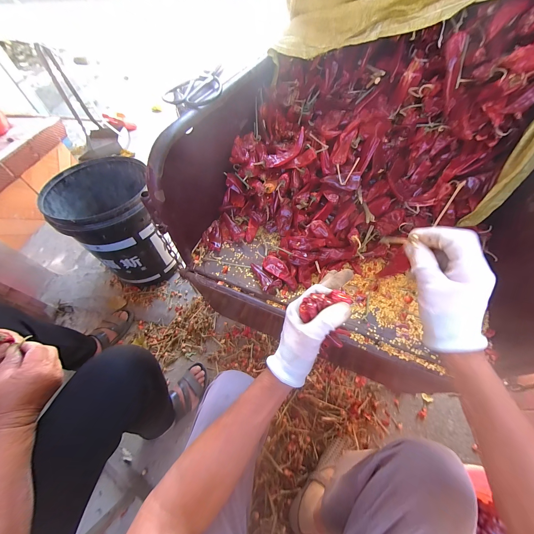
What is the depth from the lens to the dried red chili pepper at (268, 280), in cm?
41.9
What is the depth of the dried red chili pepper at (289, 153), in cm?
44.3
